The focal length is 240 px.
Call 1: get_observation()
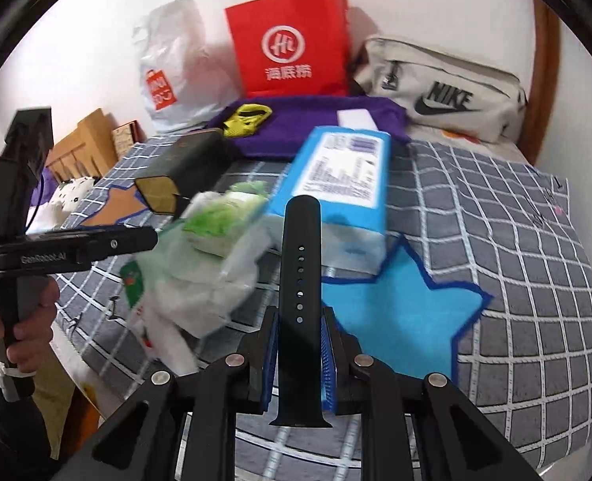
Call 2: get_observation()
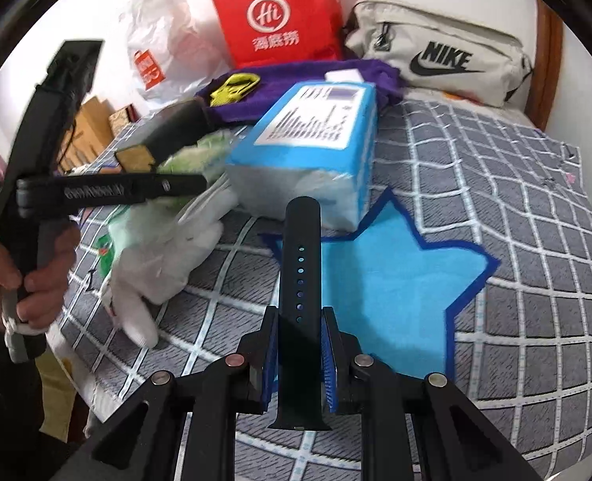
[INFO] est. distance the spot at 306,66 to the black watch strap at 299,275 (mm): 433
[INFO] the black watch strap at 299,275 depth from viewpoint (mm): 117
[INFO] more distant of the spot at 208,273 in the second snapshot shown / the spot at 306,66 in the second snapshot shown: spot at 306,66 in the second snapshot shown
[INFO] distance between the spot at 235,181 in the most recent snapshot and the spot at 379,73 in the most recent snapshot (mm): 307
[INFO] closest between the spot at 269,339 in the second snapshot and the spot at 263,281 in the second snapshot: spot at 269,339 in the second snapshot
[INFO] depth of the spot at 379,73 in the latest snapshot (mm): 297
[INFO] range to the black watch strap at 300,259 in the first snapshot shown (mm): 120
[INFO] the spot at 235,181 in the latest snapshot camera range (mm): 165
